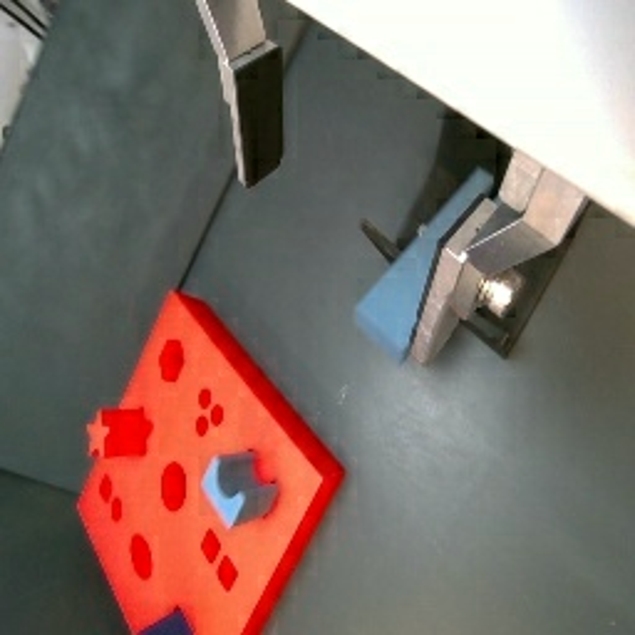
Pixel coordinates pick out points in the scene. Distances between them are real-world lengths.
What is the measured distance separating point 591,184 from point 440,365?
11.02 inches

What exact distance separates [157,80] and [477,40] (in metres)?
0.431

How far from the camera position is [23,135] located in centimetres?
40.6

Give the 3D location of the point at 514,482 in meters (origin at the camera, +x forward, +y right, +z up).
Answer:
(0.295, 0.157, -0.093)

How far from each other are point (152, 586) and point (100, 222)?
0.987ft

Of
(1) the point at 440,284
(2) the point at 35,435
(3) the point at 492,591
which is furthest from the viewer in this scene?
(2) the point at 35,435

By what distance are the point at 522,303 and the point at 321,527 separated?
0.748ft

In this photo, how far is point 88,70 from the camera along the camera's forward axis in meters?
0.402

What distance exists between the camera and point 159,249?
463mm

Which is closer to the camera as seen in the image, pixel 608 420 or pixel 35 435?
pixel 608 420

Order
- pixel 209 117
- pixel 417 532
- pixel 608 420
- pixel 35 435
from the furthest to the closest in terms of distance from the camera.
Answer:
pixel 35 435
pixel 209 117
pixel 417 532
pixel 608 420

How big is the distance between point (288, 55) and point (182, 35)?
116mm

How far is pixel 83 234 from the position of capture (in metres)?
0.440

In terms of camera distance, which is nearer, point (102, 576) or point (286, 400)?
point (286, 400)

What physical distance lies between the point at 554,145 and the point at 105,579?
0.548m

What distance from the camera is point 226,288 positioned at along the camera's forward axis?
45.1cm

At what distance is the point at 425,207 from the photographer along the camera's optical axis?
0.347 meters

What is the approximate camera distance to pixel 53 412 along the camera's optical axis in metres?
0.482

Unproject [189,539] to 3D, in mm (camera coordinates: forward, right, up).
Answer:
(370, -115, -158)

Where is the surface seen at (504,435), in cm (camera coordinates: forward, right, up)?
(30.3, 15.3, -6.8)

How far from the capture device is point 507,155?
0.296m

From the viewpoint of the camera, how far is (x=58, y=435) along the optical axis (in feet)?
1.610
